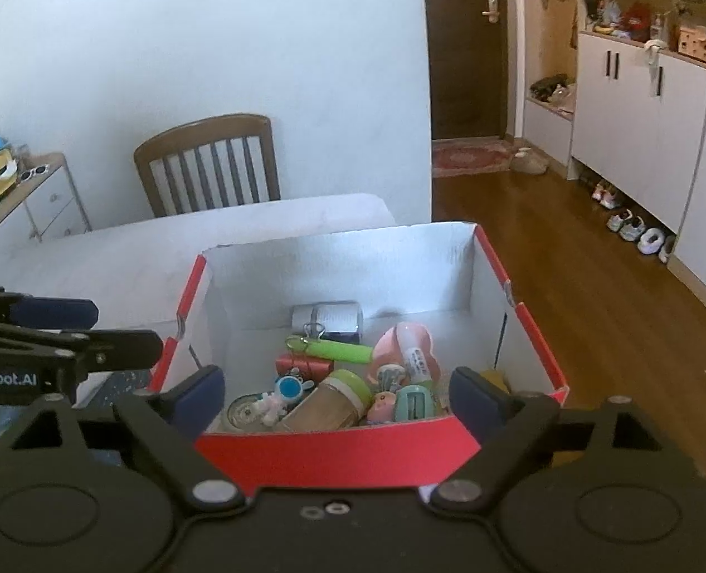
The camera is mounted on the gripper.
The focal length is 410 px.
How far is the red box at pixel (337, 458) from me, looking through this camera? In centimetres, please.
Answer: Depth: 24.3 centimetres.
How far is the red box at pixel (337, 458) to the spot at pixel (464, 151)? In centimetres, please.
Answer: Just about 284.9 centimetres.
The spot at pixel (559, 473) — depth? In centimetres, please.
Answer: Roughly 5.9 centimetres.
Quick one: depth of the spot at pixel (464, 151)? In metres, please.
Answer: That's 2.761 metres.
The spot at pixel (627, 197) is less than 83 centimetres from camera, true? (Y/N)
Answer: N
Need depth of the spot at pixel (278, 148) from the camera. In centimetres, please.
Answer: The camera is 129.2 centimetres from the spot at pixel (278, 148).
